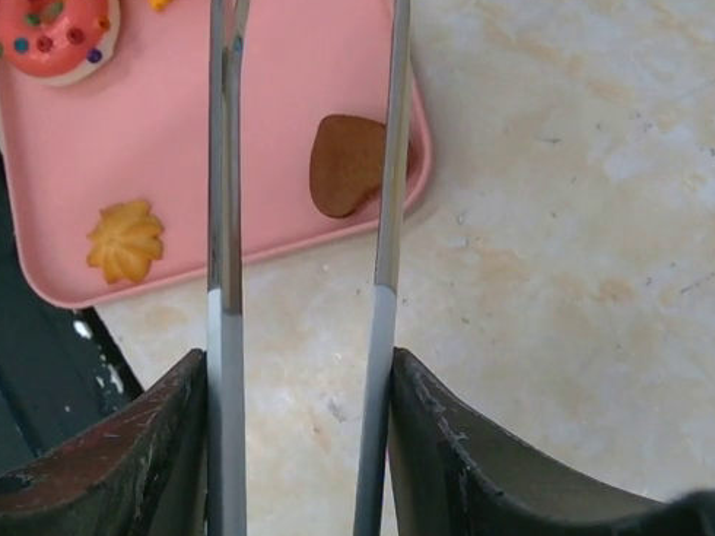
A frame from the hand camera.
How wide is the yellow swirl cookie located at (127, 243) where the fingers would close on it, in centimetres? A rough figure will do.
4 centimetres
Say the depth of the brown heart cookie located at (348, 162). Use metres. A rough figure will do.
0.29 metres
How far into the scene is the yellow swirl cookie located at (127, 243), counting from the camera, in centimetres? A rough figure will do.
32 centimetres
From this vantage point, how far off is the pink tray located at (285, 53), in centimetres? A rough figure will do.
31 centimetres
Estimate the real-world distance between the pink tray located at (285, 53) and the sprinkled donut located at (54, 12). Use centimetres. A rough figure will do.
12 centimetres
